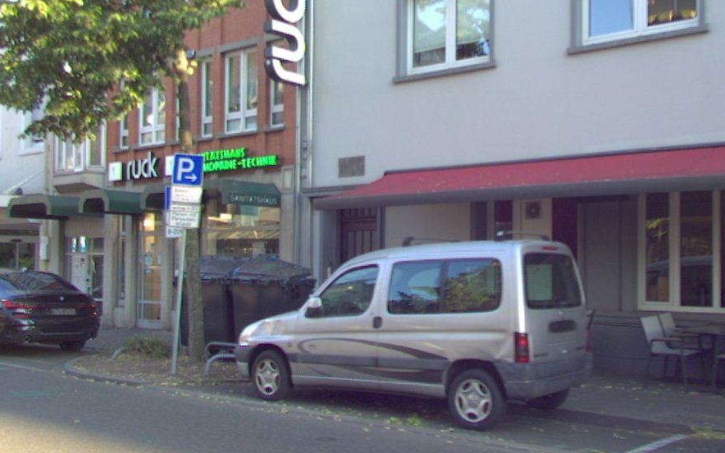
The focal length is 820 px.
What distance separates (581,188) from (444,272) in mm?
2786

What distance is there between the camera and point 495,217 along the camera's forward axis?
13.0m

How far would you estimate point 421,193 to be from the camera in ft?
37.1

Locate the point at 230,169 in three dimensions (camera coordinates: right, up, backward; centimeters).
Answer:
(-259, 109, -1660)

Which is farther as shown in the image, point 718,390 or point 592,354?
point 718,390

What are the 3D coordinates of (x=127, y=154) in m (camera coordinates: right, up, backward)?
(-5.34, 1.60, -19.30)

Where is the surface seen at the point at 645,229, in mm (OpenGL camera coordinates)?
(4028, -42, -11344)

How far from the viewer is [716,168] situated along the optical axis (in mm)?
8986

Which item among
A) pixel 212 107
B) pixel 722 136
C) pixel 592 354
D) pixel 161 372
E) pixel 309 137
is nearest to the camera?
pixel 592 354

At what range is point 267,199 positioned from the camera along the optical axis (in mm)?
15621

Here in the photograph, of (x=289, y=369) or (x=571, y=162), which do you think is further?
(x=571, y=162)

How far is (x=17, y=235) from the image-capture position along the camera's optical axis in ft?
79.8

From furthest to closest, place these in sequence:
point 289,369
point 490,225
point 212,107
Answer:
point 212,107, point 490,225, point 289,369

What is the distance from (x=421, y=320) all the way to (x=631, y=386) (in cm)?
375

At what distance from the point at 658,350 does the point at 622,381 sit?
90 centimetres

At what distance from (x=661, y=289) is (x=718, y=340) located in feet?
3.78

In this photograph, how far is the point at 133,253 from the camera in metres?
19.1

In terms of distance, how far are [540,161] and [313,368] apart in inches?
207

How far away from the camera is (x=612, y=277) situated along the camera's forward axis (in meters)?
11.4

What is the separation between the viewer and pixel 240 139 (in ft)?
55.2

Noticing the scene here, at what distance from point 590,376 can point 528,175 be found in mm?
3772

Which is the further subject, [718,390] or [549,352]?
[718,390]

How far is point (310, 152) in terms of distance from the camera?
15.4m
